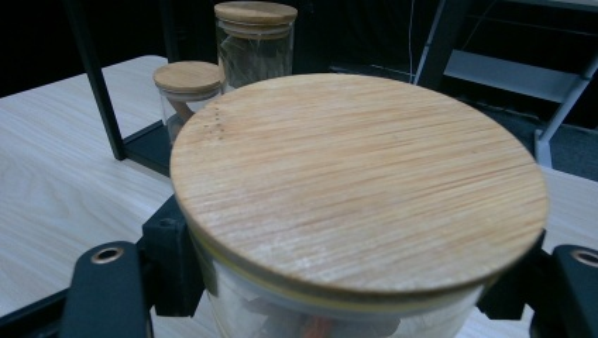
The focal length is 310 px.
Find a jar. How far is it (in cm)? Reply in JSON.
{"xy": [254, 23], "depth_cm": 22.7}
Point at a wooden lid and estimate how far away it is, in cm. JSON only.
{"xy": [357, 190], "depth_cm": 6.2}
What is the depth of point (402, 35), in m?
1.943
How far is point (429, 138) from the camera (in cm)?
7.7
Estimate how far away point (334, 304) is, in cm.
4.9
